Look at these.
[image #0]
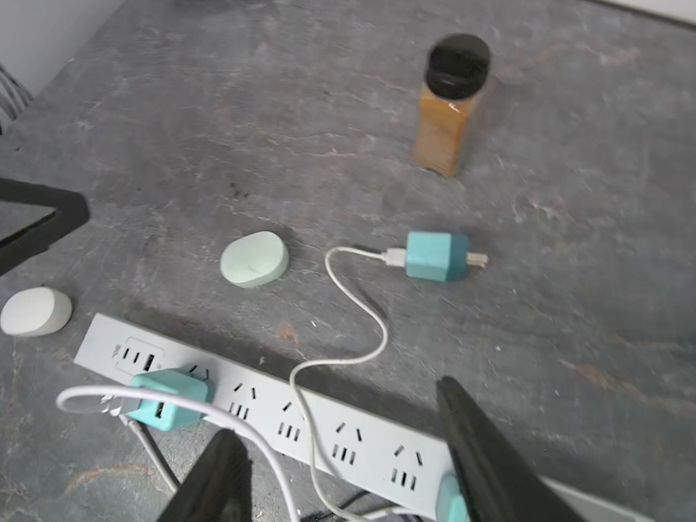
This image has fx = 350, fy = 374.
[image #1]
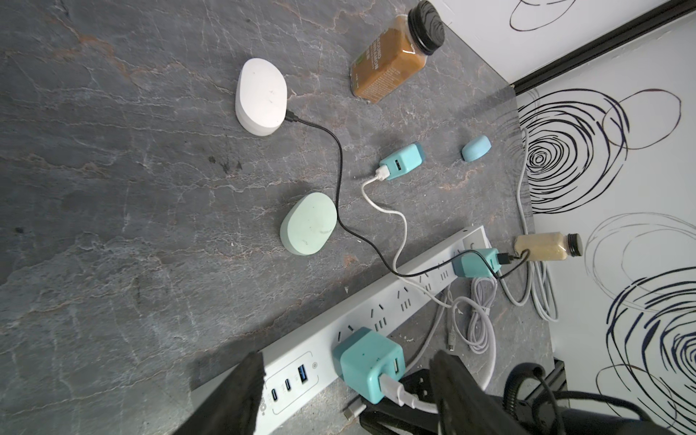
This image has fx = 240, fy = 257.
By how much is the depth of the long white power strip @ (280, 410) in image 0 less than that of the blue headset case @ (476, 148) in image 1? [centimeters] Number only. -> 16.6
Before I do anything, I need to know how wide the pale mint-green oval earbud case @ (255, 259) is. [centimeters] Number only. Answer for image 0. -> 6.4
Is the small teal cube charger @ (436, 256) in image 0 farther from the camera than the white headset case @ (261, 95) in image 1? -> yes
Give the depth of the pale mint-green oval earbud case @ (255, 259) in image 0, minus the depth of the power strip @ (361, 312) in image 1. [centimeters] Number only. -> 9.7
